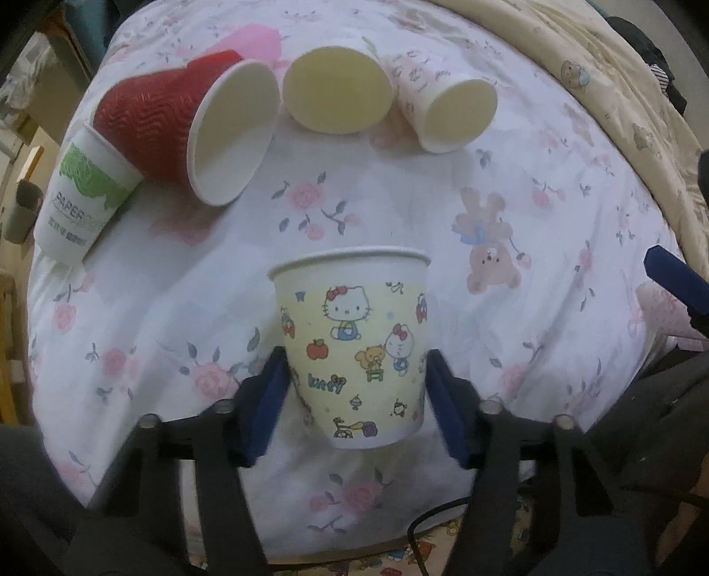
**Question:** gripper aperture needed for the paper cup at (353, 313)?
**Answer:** Somewhere near 5.4 cm.

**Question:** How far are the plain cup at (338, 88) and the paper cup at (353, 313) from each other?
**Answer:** Just about 14.2 cm.

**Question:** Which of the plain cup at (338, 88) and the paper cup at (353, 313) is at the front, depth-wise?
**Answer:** The nearer one is the paper cup.

